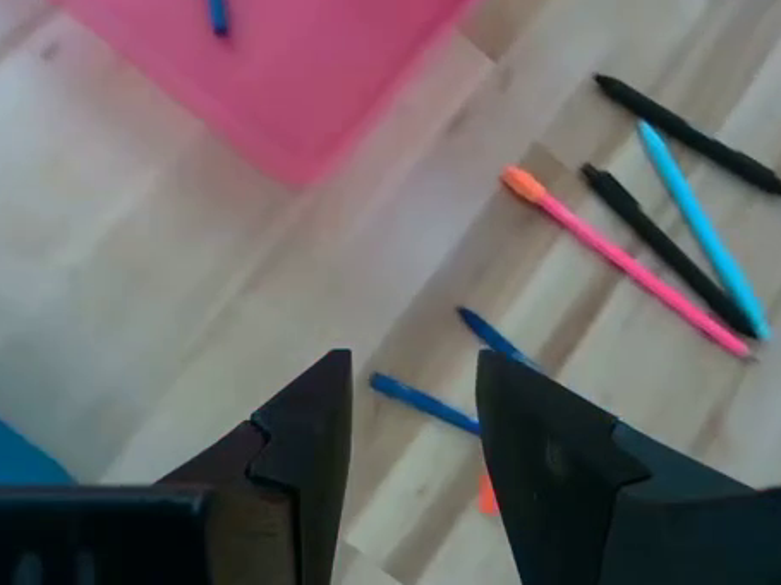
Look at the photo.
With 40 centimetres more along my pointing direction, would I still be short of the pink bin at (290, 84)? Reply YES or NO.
NO.
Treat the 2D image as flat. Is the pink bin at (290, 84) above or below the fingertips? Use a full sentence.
In the 2D image, the pink bin at (290, 84) is above the fingertips.
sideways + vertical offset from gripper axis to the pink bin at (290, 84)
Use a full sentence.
In the end effector's frame, pointing the fingers straight at the pink bin at (290, 84) calls for a shift of 53 millimetres to the left and 53 millimetres up.
